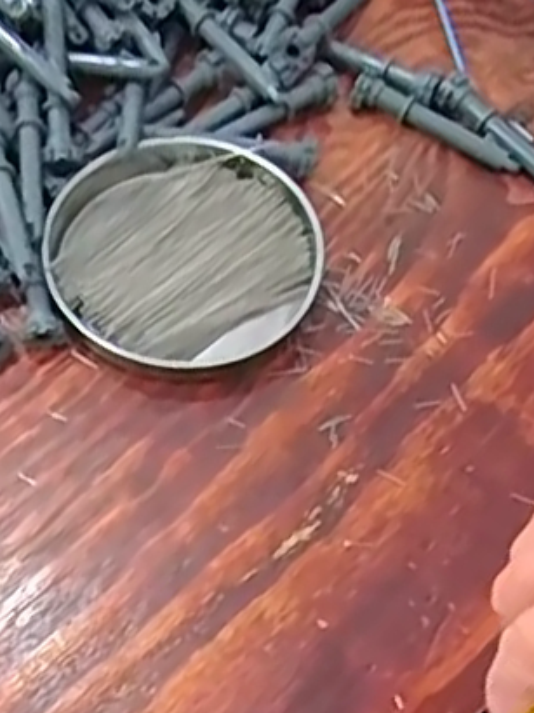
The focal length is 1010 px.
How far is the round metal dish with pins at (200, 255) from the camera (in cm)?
50.2
